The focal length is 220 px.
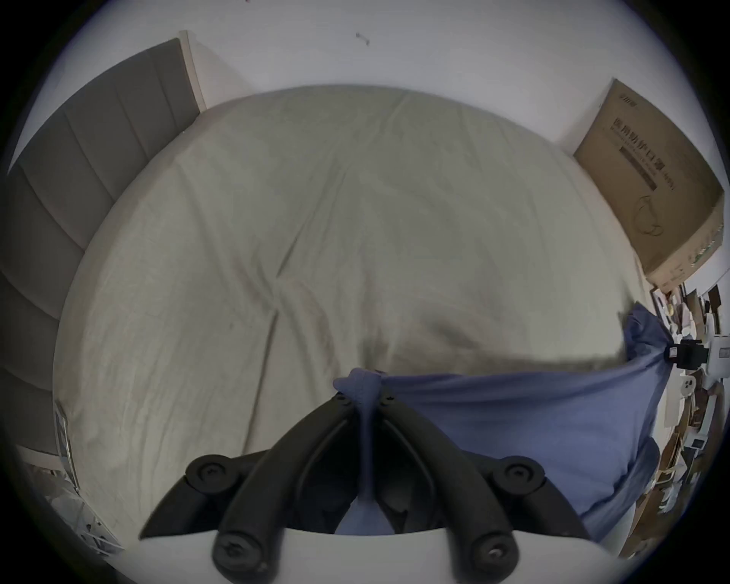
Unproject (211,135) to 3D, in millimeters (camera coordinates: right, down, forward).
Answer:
(-334, -343, 304)

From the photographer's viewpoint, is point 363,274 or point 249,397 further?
point 363,274

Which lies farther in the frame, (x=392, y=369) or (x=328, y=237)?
(x=328, y=237)

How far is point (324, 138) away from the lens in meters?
0.271

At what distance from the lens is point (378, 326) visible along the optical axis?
160 millimetres

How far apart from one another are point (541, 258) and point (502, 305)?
0.106 m

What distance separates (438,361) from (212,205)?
0.292 meters

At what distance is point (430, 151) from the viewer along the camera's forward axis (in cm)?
27.2

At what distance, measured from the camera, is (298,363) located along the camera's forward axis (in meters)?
0.145

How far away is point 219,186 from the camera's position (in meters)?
0.220

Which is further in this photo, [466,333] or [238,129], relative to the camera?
[238,129]

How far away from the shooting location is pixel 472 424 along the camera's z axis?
0.434 feet

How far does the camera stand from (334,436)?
0.068 m

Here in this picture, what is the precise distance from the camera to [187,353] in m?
0.138

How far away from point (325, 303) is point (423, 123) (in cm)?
39.8

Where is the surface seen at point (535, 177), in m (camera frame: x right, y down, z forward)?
(0.327, -0.224, 0.292)

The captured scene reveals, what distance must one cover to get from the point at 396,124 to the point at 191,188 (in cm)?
35.5

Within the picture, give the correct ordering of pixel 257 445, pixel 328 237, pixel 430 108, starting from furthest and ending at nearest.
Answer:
pixel 430 108 → pixel 328 237 → pixel 257 445

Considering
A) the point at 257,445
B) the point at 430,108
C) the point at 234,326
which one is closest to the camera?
the point at 257,445

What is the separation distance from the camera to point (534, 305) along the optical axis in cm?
17.7

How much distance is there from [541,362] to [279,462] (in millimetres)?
219

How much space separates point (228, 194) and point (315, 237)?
0.143 m

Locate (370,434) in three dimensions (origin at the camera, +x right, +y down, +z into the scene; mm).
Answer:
(2, 65, 86)
